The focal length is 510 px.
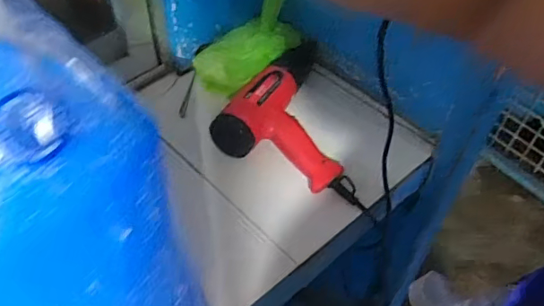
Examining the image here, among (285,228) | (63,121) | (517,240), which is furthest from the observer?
(517,240)

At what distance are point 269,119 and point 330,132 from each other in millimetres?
101

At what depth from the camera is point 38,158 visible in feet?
0.790

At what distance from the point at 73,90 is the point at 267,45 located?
60.0cm

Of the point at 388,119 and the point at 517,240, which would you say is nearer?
the point at 388,119

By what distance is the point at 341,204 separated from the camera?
0.712m

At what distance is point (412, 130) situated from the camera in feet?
2.638

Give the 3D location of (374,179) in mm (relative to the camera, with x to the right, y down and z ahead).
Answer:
(145, 38, 746)

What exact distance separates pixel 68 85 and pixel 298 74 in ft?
1.992

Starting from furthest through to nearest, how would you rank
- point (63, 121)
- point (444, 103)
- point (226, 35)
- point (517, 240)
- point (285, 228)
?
point (517, 240) → point (226, 35) → point (444, 103) → point (285, 228) → point (63, 121)

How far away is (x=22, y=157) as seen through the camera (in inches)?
9.31

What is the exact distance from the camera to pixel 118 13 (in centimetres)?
76.0

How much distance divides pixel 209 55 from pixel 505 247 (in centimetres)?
133.2

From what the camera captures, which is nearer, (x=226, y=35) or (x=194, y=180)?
(x=194, y=180)

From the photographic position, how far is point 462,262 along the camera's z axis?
1696 mm

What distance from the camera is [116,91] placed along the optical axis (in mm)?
301

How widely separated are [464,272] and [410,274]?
678 mm

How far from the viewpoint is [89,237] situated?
0.298 meters

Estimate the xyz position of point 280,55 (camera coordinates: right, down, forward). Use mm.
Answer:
(13, -159, 839)

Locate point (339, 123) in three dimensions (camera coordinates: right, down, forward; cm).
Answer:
(10.3, -4.6, 81.0)

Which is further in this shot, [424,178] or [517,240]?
[517,240]

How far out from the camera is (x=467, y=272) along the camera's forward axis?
1.675 metres

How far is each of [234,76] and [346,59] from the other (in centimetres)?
20.4
